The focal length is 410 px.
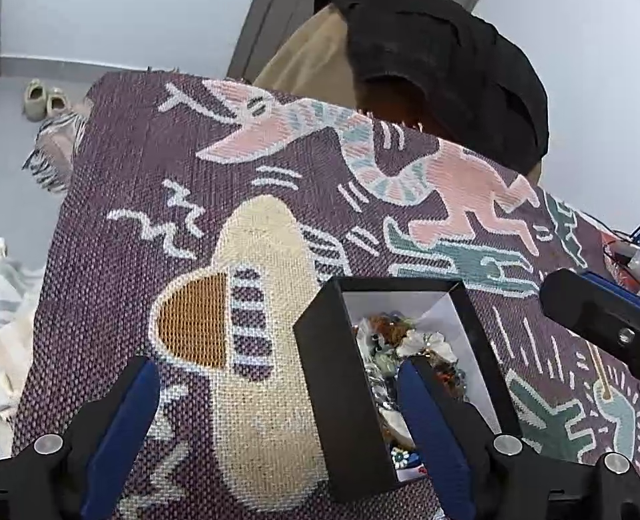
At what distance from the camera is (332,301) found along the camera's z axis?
217 mm

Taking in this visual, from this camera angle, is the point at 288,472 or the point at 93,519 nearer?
the point at 93,519

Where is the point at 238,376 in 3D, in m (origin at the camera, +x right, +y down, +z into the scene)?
(-0.045, 0.066, 0.222)

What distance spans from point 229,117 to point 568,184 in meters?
1.150

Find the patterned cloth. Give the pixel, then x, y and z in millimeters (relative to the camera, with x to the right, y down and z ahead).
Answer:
[205,162], at (-91, -79, 316)

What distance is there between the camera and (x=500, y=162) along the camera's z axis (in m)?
0.648

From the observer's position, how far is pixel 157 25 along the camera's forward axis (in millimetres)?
1304

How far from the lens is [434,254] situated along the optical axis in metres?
0.372

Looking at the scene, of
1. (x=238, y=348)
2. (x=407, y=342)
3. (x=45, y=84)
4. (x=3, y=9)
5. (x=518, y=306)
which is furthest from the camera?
(x=45, y=84)

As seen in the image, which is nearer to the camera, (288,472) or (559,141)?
(288,472)

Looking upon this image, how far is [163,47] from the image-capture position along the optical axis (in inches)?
54.65

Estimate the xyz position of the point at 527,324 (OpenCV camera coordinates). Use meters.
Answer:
(0.212, 0.065, 0.376)

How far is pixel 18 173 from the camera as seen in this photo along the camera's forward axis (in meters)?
1.029

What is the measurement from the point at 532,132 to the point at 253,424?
0.685 metres

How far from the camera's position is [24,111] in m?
1.173

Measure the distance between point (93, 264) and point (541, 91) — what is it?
0.795 metres

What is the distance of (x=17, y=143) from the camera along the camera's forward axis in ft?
3.560

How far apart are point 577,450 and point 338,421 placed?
0.275 m
